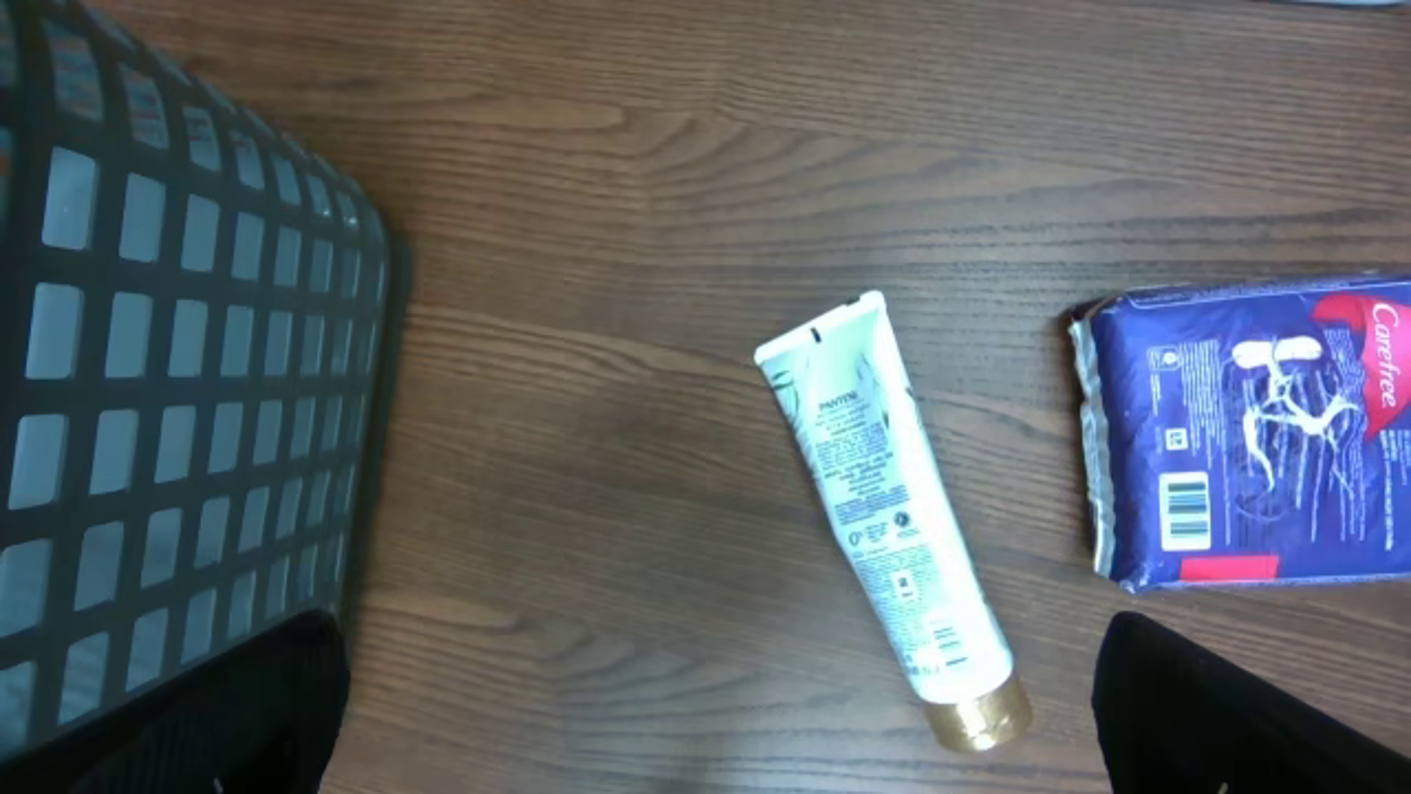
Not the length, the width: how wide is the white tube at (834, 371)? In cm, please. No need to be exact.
5cm

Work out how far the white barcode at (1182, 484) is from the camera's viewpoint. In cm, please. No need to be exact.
30cm

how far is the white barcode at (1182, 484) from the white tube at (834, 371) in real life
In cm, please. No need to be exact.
15cm

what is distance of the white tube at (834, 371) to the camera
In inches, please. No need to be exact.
14in

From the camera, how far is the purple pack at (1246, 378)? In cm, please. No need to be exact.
29cm

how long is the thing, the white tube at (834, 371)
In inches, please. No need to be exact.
8in

